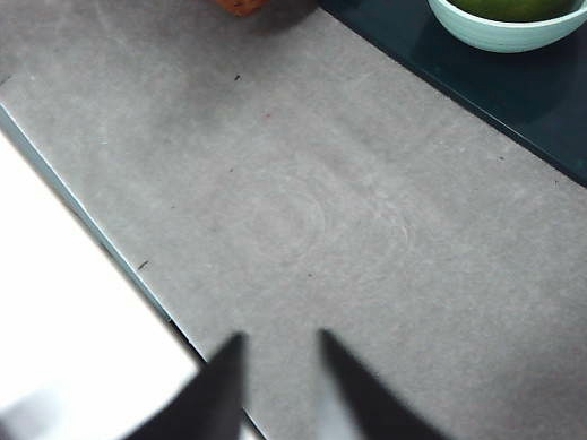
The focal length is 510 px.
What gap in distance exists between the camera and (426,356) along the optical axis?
0.301m

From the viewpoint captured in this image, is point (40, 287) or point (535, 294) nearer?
point (535, 294)

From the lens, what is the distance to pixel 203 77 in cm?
39.7

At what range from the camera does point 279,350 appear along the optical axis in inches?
12.50

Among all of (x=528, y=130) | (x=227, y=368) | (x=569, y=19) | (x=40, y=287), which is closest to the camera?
(x=227, y=368)

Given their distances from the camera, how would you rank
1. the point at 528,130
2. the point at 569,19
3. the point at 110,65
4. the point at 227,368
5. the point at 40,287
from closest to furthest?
1. the point at 227,368
2. the point at 569,19
3. the point at 528,130
4. the point at 40,287
5. the point at 110,65

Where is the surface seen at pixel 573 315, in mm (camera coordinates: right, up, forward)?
(158, -54, 294)

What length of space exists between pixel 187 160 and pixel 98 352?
14.7 centimetres

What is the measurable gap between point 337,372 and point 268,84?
31.6cm

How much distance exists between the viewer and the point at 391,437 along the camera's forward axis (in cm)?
7.6

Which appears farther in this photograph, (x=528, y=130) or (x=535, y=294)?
(x=528, y=130)

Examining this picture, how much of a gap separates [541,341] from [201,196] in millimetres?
233

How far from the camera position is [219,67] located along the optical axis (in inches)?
15.63

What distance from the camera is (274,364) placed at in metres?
0.315

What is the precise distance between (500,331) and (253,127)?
213 mm

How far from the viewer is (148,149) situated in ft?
1.259

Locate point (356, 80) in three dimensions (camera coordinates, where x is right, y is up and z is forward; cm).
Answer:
(4.6, 10.1, 37.1)

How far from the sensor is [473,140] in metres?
0.339

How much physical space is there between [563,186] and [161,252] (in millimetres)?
264

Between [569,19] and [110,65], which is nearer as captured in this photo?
[569,19]

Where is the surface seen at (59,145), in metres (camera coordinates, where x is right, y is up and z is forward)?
(-0.185, 0.059, 0.401)

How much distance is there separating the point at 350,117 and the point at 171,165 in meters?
0.135

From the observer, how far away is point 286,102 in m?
0.375
